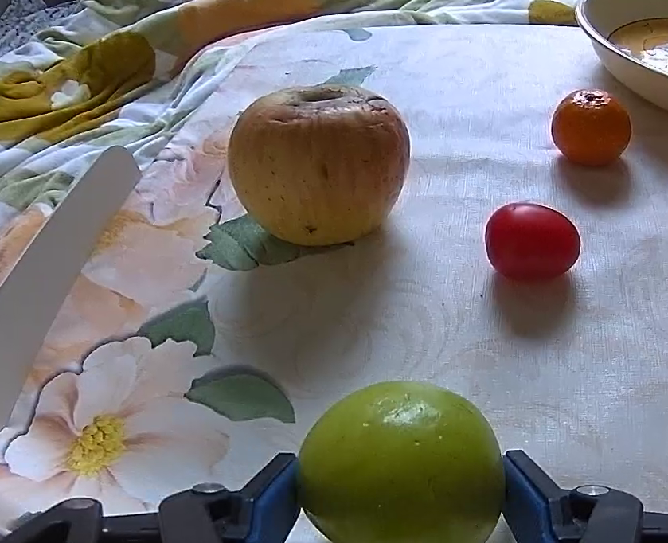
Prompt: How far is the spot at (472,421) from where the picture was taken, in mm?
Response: 124 millimetres

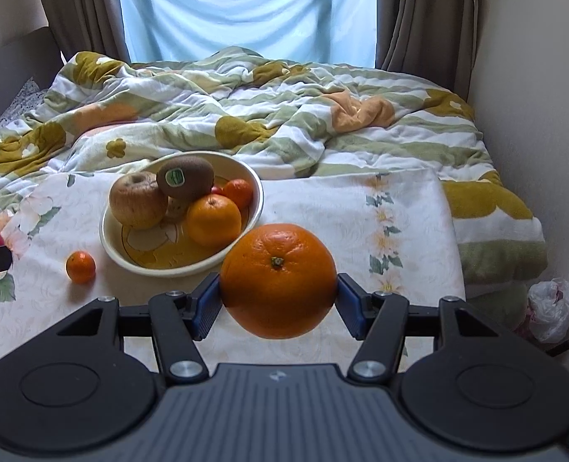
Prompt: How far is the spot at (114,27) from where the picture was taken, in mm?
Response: 1111 millimetres

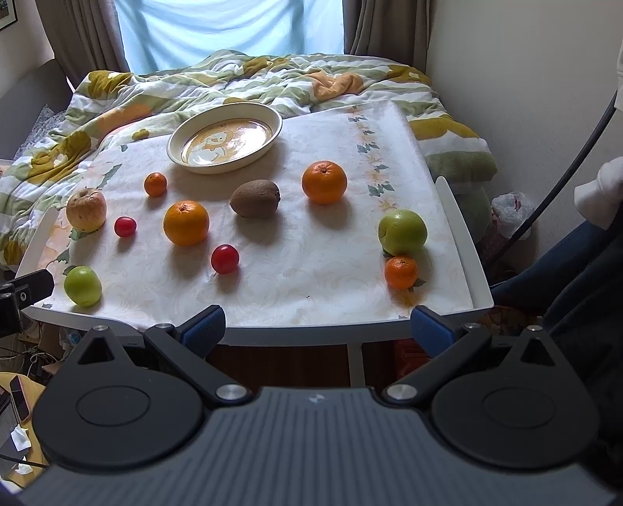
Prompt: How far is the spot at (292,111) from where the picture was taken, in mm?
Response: 782 millimetres

